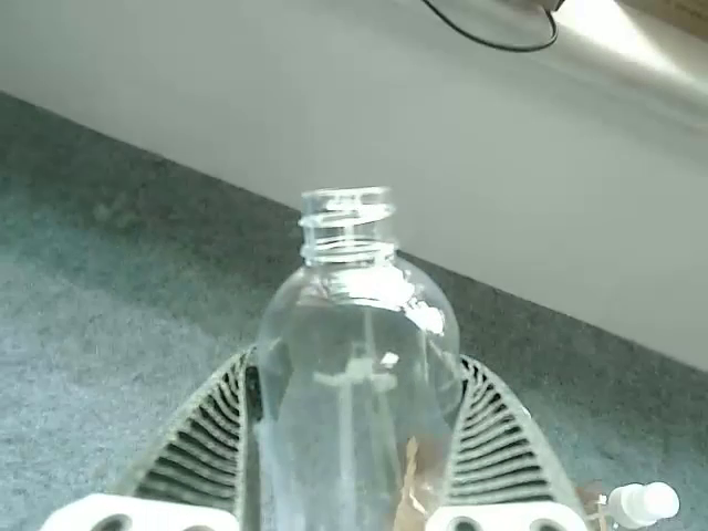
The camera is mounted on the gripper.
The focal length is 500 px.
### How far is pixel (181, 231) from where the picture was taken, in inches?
Depth: 18.0 in.

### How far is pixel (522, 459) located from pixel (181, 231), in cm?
It comes to 42.2 cm.

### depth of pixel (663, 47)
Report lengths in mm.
Estimated at 304 mm.

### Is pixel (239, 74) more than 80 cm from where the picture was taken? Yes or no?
No.

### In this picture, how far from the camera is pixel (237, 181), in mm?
504 mm or so.

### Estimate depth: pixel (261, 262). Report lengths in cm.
Estimated at 45.8 cm.

